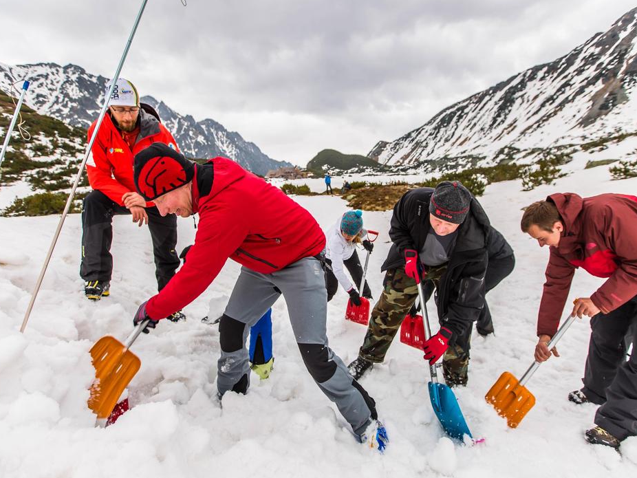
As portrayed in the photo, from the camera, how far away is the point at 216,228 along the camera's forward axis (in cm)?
176

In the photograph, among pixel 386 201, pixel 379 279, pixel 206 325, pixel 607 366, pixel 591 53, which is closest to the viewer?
pixel 607 366

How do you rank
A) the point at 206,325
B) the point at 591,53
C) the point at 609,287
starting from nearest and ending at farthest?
the point at 609,287 < the point at 206,325 < the point at 591,53

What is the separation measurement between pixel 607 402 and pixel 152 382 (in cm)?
348

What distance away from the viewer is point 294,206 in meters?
2.21

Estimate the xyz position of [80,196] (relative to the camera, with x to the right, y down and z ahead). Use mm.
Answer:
(-8516, -1547, 11438)

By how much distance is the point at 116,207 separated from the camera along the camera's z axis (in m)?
3.13

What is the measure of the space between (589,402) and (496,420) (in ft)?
3.14

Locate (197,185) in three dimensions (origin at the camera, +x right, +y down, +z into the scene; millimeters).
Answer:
(-713, -322, 1866)

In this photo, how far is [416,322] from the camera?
356 cm

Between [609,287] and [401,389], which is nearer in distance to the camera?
[609,287]

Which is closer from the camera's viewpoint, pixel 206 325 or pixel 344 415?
pixel 344 415

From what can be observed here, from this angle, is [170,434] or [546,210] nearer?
[170,434]

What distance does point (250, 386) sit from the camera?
276cm

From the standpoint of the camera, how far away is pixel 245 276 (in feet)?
7.80

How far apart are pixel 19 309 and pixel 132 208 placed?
3.34ft

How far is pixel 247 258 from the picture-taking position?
2.08 metres

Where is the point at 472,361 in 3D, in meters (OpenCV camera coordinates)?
(1.74, 1.37, 3.42)

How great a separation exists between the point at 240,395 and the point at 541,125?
244ft

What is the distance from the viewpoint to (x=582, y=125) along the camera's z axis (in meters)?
45.1

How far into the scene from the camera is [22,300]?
238 centimetres

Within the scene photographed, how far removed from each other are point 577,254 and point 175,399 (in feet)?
10.6

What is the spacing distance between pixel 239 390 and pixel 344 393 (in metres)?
0.99
